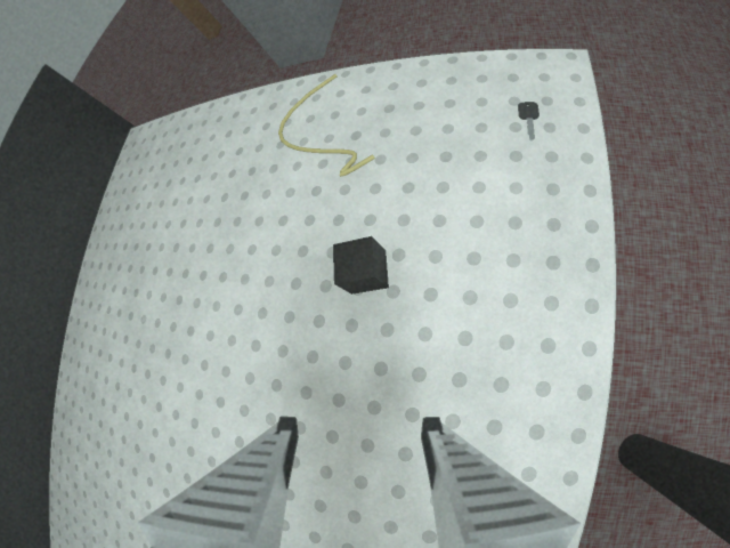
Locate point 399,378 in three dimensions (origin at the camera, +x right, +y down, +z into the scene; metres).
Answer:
(0.034, 0.101, 0.367)

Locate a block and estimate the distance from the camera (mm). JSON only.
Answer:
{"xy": [361, 265], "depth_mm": 369}

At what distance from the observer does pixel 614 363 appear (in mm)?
811

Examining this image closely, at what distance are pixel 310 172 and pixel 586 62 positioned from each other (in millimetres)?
382

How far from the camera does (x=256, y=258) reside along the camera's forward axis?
0.476 metres

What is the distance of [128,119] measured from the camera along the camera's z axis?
213.4 cm

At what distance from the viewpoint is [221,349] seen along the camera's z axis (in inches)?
18.03

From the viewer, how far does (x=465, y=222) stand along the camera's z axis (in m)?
0.386

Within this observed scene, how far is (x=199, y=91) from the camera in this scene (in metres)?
1.834

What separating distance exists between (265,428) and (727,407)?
1.073 m

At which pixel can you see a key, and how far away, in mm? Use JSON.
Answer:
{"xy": [528, 114], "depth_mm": 387}

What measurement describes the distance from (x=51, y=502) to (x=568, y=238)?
40.56 inches

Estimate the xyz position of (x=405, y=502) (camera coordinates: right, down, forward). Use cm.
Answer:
(3.9, 21.8, 32.7)

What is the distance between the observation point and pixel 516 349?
0.333 m

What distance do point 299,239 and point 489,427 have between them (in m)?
0.296

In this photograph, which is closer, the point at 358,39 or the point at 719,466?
the point at 719,466

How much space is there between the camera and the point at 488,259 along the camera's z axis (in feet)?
1.201

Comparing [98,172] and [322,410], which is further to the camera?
[98,172]

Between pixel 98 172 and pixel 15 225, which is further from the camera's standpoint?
pixel 98 172
